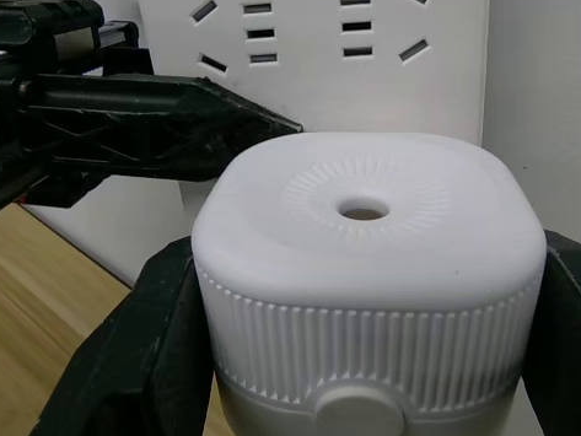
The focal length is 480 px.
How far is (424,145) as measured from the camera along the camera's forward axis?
3.94 inches

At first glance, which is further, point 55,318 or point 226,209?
point 55,318

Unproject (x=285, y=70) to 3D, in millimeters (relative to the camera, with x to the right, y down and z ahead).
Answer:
(-1, -39, 125)

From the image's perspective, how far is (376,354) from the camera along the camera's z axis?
0.217 feet

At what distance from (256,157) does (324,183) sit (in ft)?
0.06

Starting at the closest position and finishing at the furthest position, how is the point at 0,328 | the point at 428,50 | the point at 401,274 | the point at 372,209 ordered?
the point at 401,274
the point at 372,209
the point at 428,50
the point at 0,328

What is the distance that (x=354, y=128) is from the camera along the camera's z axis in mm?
129

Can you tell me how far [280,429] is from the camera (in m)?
0.08

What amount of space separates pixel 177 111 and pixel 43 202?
5.8 cm

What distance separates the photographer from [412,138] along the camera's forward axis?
0.10 metres

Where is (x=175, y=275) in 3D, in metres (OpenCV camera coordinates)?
(-0.018, 0.009, 0.077)

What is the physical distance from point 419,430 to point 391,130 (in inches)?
3.10

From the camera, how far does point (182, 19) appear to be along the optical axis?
0.403 ft

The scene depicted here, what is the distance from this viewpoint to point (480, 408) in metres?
0.07

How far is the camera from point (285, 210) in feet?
0.26

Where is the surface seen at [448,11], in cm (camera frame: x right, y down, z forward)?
(3.9, -5.0, 11.2)

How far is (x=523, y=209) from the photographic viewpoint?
0.251 ft

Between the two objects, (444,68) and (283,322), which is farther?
(444,68)

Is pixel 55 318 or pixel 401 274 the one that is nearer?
pixel 401 274

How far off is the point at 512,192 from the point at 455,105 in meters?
0.05

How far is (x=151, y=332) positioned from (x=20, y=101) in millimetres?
93

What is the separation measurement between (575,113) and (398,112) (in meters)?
0.08

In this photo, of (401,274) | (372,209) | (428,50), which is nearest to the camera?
(401,274)
